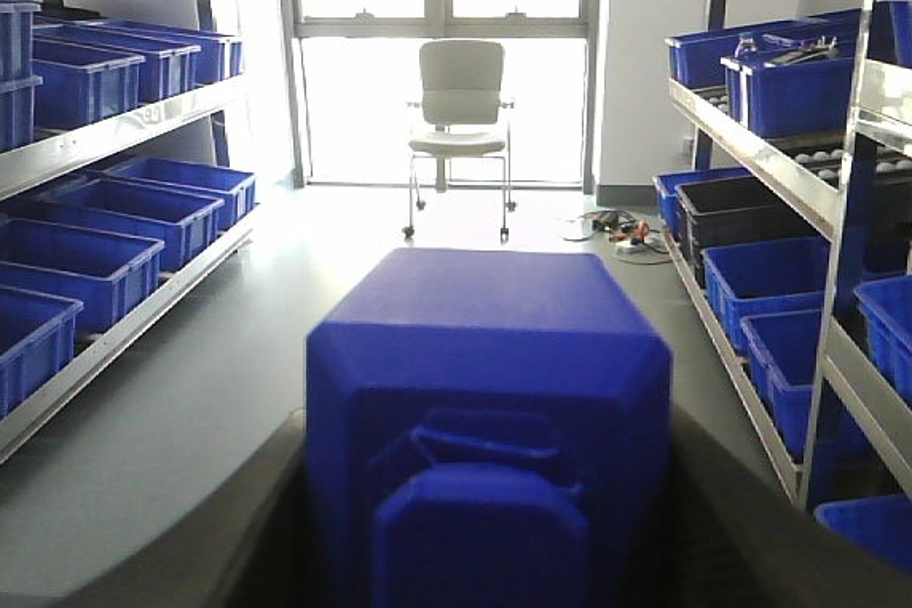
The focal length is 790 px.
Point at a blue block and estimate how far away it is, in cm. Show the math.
Position in the image: (514, 367)
Edges: (306, 458), (665, 463)
Span in the image = √((665 - 306)² + (463 - 458)²) = 359 px
Physical span ≈ 4.4 cm
Depth = focal length × physical span / span in the image = 790 × 4.4 / 359 = 9.7 cm
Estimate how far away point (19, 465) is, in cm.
192.0
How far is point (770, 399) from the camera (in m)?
1.664
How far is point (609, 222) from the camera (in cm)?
385.9
